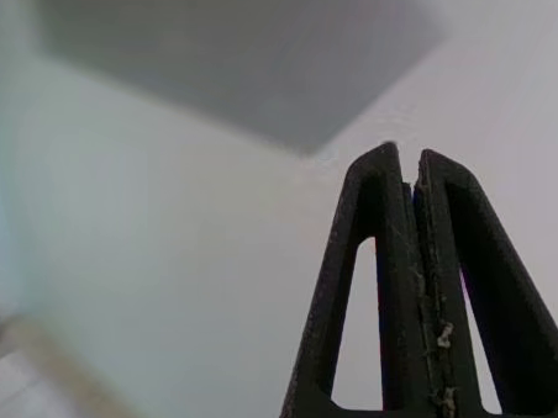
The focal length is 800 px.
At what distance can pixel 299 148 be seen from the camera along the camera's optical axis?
0.341 metres

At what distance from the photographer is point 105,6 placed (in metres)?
0.397

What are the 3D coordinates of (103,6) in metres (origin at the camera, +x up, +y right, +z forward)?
(0.100, -0.086, 0.399)

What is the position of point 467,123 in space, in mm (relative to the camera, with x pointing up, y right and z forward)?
(30, 66, 277)

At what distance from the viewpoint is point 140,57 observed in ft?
1.295

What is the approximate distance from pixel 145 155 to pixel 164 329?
11.5cm

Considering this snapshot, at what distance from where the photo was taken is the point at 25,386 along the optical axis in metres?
0.680

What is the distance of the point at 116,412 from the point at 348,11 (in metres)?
0.351

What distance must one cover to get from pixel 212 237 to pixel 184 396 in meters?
0.129

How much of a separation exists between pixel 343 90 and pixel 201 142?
0.331 feet

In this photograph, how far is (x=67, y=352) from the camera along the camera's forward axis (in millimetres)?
600

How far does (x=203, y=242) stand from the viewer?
42.0cm

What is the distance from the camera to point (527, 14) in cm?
24.4

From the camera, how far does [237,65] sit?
347 mm

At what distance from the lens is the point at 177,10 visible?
1.182ft

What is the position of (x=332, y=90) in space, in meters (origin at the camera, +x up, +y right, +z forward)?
(0.047, 0.021, 0.314)
